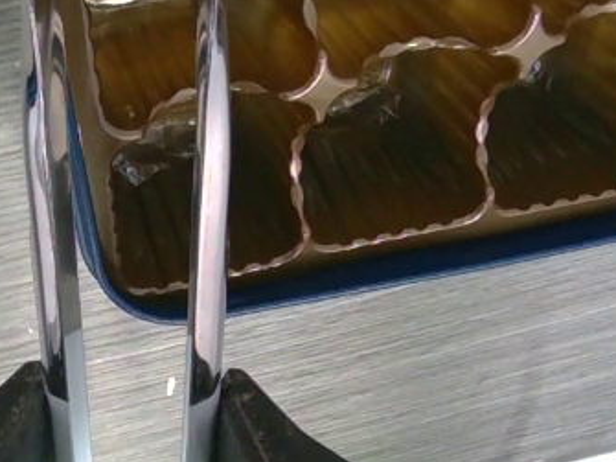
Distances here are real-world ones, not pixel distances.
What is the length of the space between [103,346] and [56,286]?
123mm

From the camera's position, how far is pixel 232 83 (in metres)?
0.16

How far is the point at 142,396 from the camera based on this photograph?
0.26m

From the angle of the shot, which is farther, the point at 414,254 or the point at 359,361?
the point at 359,361

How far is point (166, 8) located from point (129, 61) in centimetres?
2.3

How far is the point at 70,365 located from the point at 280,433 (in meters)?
0.04

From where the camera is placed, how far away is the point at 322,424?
298 mm

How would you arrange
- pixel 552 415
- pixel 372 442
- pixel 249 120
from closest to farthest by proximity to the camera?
pixel 249 120 < pixel 372 442 < pixel 552 415

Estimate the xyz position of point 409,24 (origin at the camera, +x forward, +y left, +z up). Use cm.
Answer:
(17.1, -1.9, 4.1)

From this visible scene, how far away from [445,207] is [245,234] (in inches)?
1.84

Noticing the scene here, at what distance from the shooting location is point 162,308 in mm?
169

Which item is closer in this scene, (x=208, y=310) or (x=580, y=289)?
(x=208, y=310)

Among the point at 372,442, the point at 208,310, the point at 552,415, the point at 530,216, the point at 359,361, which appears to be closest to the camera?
the point at 208,310

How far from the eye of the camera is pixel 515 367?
31.4cm

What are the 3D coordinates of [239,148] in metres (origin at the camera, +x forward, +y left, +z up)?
(0.184, 0.016, 0.019)

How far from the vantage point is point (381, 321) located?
27.8cm

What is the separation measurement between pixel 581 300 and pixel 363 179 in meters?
0.15

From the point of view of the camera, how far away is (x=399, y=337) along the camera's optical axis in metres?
0.29

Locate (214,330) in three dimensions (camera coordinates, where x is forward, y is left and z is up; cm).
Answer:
(12.8, 1.5, -1.6)

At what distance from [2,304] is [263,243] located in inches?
3.60

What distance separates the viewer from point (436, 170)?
0.637 ft

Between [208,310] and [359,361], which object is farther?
[359,361]

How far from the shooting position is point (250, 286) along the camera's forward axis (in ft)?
0.59
